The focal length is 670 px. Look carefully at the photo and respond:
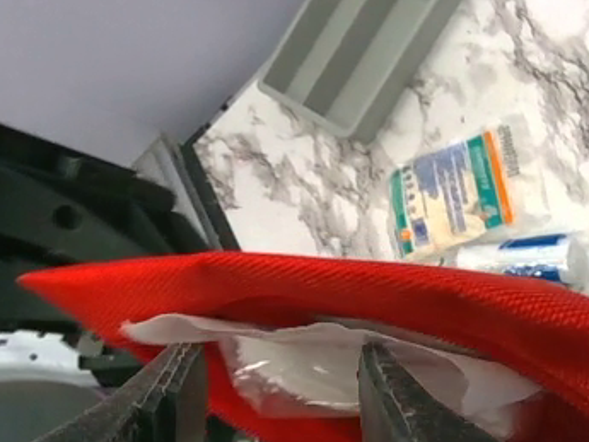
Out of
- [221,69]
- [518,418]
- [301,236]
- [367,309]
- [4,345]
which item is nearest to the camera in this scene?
[367,309]

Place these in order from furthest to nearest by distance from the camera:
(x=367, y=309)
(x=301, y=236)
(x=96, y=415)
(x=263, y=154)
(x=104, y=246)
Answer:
(x=263, y=154), (x=301, y=236), (x=104, y=246), (x=367, y=309), (x=96, y=415)

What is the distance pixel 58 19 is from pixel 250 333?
574mm

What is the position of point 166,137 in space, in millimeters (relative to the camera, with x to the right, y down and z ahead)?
(-149, -96, 792)

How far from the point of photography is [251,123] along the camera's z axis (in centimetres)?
70.9

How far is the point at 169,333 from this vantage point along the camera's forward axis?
0.160 m

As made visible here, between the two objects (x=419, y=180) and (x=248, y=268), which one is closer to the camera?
(x=248, y=268)

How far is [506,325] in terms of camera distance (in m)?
0.132

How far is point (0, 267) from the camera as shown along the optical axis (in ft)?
0.696

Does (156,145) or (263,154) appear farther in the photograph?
(156,145)

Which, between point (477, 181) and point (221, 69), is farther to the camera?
point (221, 69)

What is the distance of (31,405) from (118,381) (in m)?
0.333

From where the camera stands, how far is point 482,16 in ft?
1.877

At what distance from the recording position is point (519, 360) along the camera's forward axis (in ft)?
0.451

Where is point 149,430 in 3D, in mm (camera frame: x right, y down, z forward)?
(-20, 30, 92)

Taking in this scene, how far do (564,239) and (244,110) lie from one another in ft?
1.268

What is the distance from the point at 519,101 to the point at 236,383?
42.9 cm

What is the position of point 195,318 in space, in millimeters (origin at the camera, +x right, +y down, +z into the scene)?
(-23, 23, 157)

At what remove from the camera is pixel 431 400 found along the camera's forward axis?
0.334 feet

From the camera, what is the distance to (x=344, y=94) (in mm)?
638

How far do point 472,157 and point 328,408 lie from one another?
1.332ft

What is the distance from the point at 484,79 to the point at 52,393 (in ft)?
1.942

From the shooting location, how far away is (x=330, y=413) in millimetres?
161
